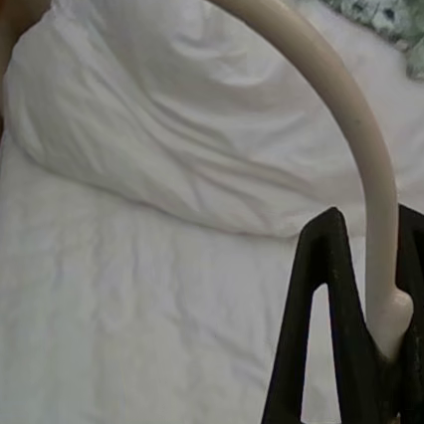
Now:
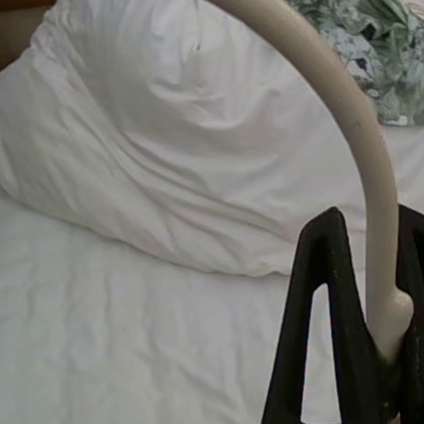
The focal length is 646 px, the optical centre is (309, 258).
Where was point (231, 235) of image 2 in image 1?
[257, 195]
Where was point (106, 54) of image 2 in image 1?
[126, 12]
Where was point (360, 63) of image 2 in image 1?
[388, 14]
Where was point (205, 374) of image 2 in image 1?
[234, 335]
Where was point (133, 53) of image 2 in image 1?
[154, 9]
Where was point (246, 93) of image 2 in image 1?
[270, 48]
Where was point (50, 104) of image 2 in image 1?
[72, 66]
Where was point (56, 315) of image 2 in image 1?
[85, 278]
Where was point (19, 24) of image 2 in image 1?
out of view
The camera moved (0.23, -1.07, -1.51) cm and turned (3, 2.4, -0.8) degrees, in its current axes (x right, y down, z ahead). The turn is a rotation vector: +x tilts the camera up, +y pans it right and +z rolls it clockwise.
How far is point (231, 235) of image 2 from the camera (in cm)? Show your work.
Match in image 1: (257, 195)
Lens distortion: small
Without the rotation = (257, 195) rotated by (-3, -2.4, 0.8) degrees = (231, 228)
Disparity in y = 228 - 235 = -7 px, too small to triangulate
Estimated depth ~ 104.6 cm
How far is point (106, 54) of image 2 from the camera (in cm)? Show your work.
Match in image 1: (126, 12)
Lens distortion: small
Without the rotation = (126, 12) rotated by (-3, -2.4, 0.8) degrees = (103, 45)
Disparity in y = 45 - 54 = -9 px, too small to triangulate
Estimated depth ~ 98.8 cm
